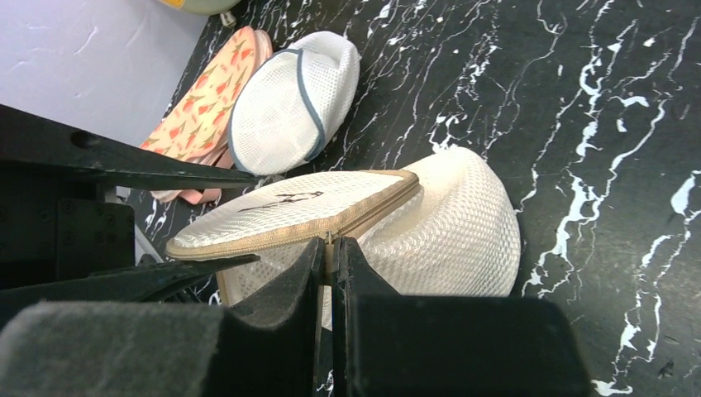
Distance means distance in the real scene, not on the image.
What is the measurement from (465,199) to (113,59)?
2.250 feet

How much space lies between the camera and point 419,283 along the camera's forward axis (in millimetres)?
206

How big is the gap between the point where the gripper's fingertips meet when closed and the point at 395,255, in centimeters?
5.5

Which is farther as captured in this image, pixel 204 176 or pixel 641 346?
pixel 641 346

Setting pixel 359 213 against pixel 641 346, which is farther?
pixel 641 346

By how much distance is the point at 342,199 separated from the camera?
180mm

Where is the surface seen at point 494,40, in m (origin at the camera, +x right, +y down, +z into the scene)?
(0.138, -0.154, 0.340)

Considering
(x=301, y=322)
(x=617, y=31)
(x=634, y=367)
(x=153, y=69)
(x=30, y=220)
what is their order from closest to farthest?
(x=301, y=322) < (x=30, y=220) < (x=634, y=367) < (x=617, y=31) < (x=153, y=69)

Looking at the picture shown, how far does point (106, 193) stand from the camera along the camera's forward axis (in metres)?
0.199

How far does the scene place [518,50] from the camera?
325 mm

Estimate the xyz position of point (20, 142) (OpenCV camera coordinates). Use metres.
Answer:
(-0.126, -0.023, 0.135)

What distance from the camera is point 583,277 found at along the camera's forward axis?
0.849ft

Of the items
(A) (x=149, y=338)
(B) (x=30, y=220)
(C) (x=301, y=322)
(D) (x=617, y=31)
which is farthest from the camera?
(D) (x=617, y=31)

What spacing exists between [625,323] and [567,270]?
0.155ft

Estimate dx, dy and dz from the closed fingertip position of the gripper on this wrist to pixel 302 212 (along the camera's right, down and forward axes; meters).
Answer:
(-0.015, -0.012, 0.025)

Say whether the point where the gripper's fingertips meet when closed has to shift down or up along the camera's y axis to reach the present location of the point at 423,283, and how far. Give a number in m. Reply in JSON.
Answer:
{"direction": "down", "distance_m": 0.030}

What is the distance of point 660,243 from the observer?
23.9 centimetres

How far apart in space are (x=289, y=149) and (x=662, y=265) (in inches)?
13.38

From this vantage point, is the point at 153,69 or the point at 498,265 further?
the point at 153,69

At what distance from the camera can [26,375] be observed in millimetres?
29

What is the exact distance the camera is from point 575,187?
0.901 feet

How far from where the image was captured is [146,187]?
0.187 metres

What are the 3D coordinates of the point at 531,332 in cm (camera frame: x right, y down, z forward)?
(1.6, 1.2, 3.2)

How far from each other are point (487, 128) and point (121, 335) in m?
0.336

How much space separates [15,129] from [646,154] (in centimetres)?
36.0

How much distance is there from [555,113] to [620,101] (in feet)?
0.143

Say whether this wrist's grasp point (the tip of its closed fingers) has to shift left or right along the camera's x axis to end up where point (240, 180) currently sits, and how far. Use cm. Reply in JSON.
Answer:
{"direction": "left", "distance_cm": 5.2}
